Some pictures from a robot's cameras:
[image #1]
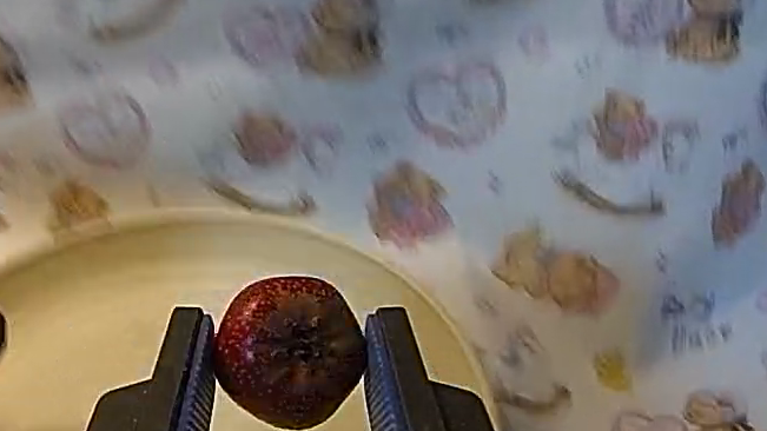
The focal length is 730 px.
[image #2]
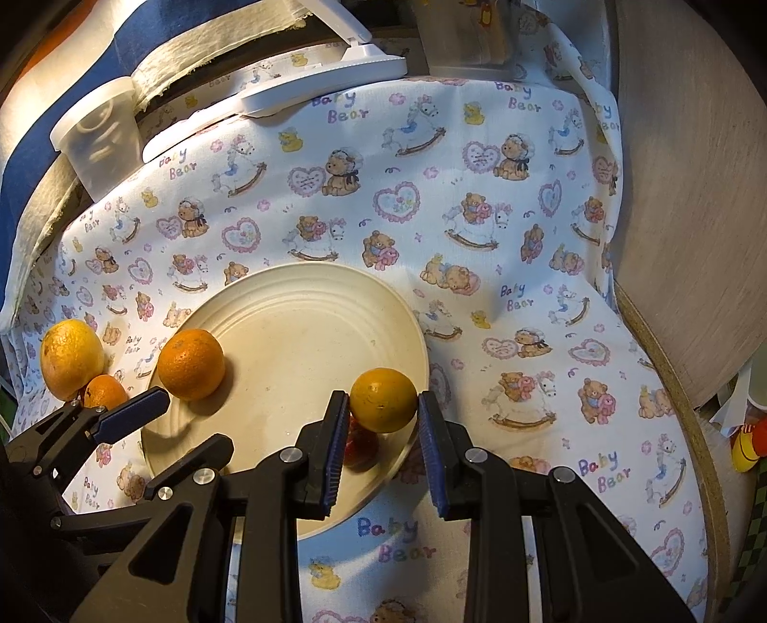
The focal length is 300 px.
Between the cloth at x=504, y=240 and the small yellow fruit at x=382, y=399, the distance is 16.3cm.
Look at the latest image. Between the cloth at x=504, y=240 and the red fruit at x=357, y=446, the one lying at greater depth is the cloth.
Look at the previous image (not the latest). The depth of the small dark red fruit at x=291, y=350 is 11.0cm.
